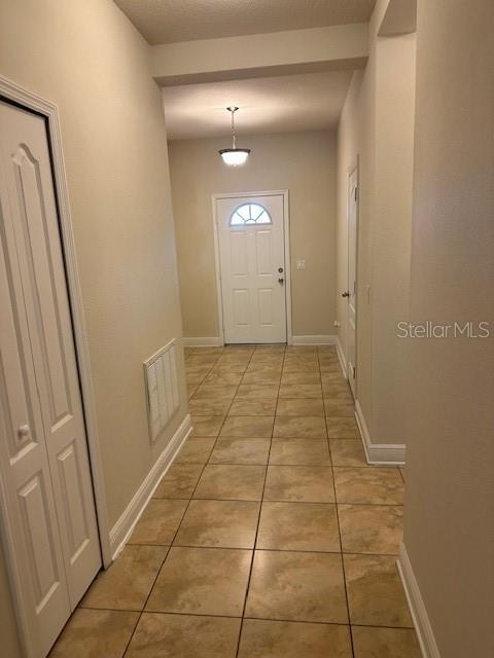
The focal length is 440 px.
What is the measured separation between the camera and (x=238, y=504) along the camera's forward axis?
2584 mm

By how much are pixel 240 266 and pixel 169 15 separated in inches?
147

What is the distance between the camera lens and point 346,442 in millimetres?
3266

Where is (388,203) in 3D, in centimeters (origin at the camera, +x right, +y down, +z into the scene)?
(84, -75, 263)

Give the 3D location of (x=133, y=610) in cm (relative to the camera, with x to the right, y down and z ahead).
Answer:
(-48, 119, 186)

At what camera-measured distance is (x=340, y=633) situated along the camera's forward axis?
1.70 m

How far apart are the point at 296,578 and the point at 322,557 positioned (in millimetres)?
186

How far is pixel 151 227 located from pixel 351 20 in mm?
1771

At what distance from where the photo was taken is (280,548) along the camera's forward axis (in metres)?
2.19

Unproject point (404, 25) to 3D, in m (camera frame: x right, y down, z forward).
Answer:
(0.84, -1.61, 2.35)

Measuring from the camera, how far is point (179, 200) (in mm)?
6059

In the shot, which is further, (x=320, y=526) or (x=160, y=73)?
(x=160, y=73)

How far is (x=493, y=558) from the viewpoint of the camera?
3.29ft

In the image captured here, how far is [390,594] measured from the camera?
1.88 meters

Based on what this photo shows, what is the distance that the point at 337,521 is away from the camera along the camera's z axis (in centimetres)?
237

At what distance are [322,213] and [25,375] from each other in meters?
4.93

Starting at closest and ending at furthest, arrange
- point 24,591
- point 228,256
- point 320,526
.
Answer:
point 24,591 < point 320,526 < point 228,256

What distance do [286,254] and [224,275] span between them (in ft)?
2.96

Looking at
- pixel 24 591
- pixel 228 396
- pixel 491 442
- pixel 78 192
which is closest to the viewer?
pixel 491 442

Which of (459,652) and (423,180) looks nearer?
(459,652)

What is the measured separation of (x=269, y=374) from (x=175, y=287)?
78.3 inches

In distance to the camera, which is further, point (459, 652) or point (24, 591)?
point (24, 591)

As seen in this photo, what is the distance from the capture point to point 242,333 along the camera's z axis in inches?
250
